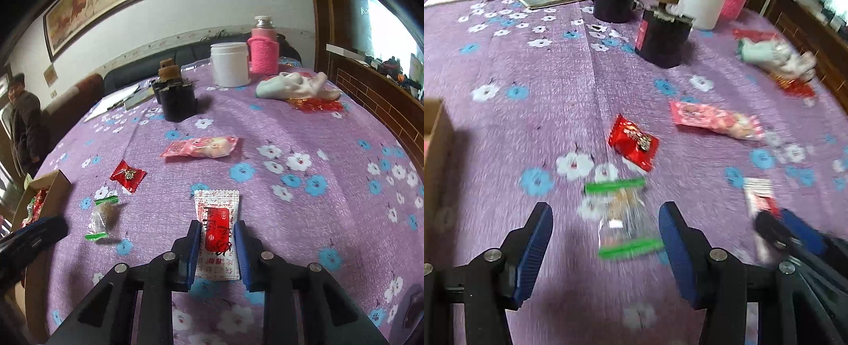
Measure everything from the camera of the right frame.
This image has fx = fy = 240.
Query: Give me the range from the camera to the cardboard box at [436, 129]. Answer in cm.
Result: Somewhere near 11.6 cm.
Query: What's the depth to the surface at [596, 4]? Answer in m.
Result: Somewhere near 0.274 m.
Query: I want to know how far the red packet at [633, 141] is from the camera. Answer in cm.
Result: Somewhere near 17.8 cm.
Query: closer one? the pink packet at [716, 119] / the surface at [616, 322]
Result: Pretty sure it's the surface at [616, 322].
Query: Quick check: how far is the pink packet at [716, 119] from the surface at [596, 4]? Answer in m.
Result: roughly 0.228 m
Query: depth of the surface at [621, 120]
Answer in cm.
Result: Estimated at 18.4 cm.
